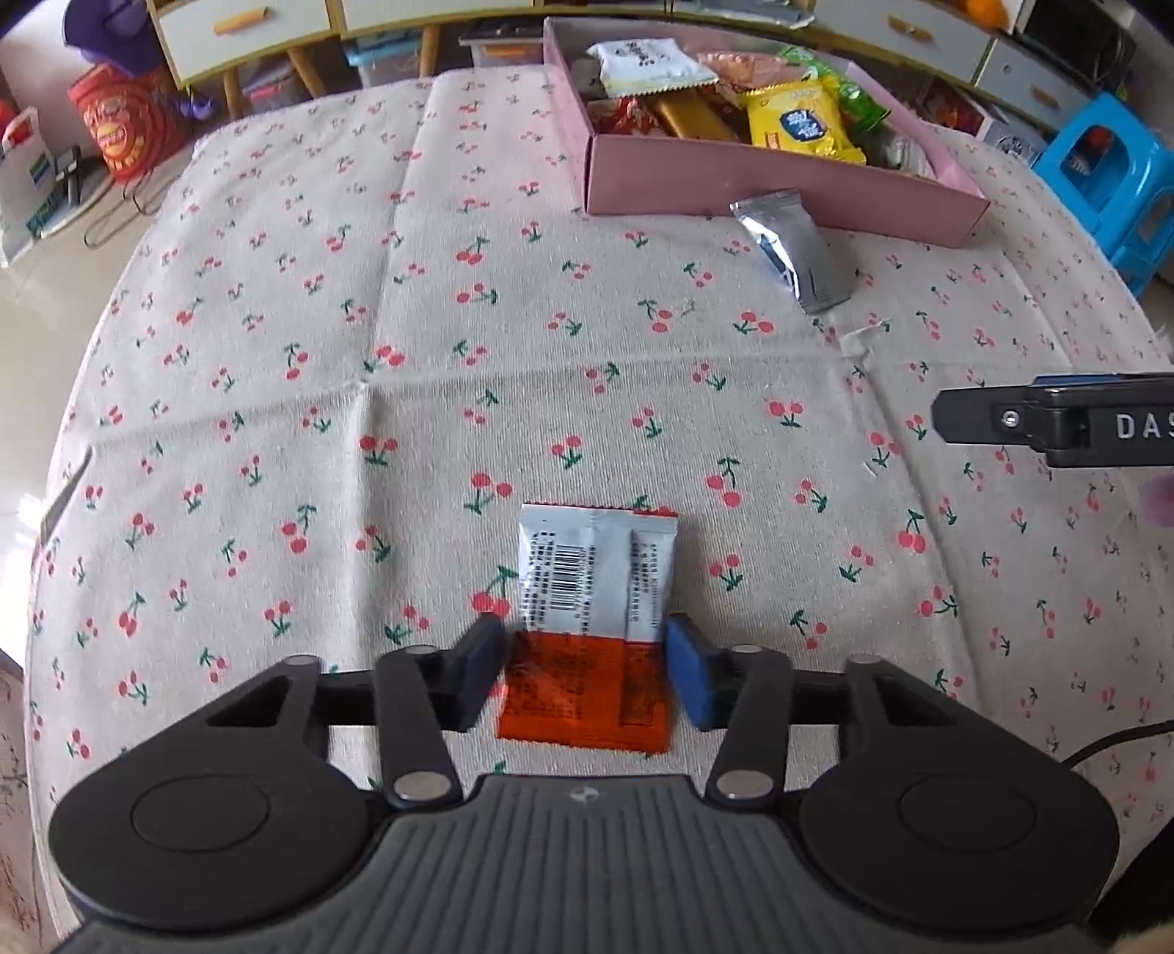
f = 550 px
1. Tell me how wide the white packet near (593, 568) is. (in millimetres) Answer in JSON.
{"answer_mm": 43}
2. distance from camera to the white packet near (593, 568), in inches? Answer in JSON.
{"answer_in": 6.0}
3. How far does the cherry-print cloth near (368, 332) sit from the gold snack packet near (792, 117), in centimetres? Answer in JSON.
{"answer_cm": 24.4}
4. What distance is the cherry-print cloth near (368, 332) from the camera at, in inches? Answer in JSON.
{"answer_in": 8.0}
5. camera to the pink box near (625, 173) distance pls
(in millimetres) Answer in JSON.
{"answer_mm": 211}
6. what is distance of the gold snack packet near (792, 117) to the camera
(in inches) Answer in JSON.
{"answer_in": 8.9}
